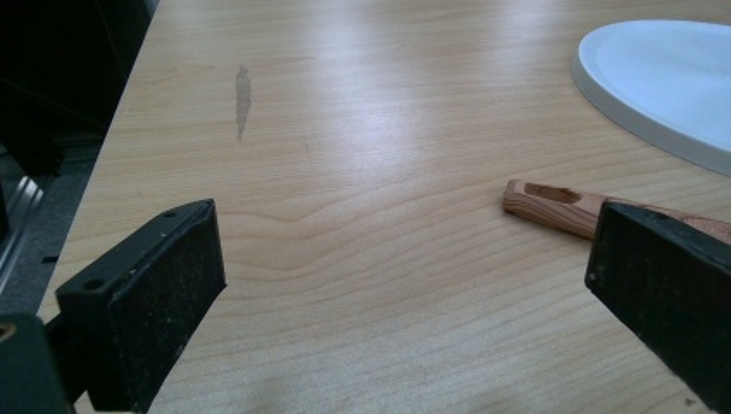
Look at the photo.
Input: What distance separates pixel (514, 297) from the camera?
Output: About 137 millimetres.
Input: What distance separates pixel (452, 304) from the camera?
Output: About 135 millimetres.
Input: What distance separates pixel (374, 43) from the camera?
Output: About 293 millimetres.
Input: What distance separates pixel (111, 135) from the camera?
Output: About 203 millimetres.
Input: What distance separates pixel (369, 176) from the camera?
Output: About 183 millimetres.
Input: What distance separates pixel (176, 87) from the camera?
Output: About 241 millimetres.
